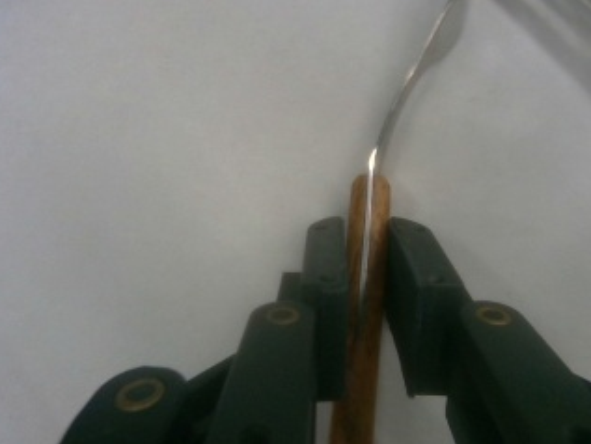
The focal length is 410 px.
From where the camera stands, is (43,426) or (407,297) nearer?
(407,297)

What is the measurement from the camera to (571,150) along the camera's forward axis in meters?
0.12

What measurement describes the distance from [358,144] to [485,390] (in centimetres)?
8.4

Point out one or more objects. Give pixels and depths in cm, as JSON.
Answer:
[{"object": "brown handle", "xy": [368, 198], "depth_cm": 8.8}]

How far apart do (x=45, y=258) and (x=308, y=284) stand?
0.293 ft

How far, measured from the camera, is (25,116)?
0.13 m

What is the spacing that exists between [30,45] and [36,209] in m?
0.06

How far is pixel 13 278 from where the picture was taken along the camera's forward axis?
121 mm

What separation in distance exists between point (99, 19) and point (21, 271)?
84mm

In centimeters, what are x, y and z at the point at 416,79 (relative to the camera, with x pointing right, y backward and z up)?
(3.9, -12.6, 4.5)

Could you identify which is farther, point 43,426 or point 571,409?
point 43,426

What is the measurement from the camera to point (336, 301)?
0.07 m

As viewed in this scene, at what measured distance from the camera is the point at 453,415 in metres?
0.07

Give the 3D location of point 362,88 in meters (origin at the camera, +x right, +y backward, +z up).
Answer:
(0.021, -0.127, 0.042)

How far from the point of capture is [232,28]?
0.14m

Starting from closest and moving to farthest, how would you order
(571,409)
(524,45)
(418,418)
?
(571,409)
(418,418)
(524,45)

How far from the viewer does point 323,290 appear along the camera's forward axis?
0.07m

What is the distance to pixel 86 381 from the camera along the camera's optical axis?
11.3cm
